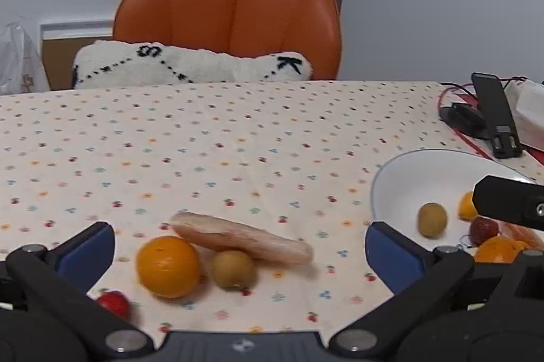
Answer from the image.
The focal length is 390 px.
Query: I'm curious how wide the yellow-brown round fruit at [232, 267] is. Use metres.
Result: 0.028 m.
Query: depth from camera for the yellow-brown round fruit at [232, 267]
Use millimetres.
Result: 228 mm.
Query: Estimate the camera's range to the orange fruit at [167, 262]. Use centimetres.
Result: 21.3 cm.
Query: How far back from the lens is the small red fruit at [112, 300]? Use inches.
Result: 7.6 in.
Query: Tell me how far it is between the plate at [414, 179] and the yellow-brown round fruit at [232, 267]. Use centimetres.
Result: 18.1 cm.
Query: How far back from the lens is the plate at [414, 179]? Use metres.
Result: 0.314 m.
